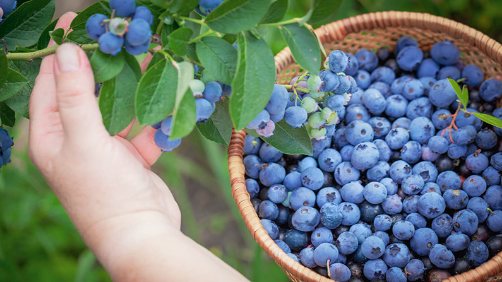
The berry stem located at (45, 52) has a depth from the camera of 35.1 cm.
The berry stem located at (45, 52) lies at a distance from the green leaf located at (251, 80) of about 13.9 cm.
Out of the green leaf located at (251, 80) and point (476, 199), closest to the camera is the green leaf located at (251, 80).
The distance from the camera to point (294, 187) is 47.7 cm.
Point (386, 102) appears at a camera distance of 51.4 cm.
The depth of point (250, 55) is 31.4 cm.
